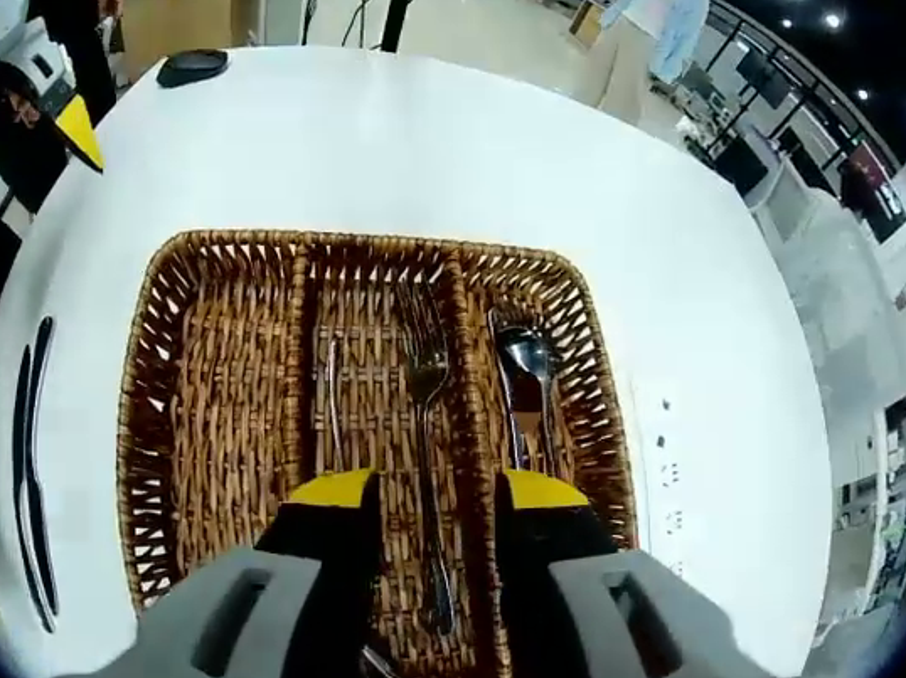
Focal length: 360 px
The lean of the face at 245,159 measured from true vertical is 90°.
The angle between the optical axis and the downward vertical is 28°.
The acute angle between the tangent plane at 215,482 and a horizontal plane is 4°.
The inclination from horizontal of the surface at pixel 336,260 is 88°.
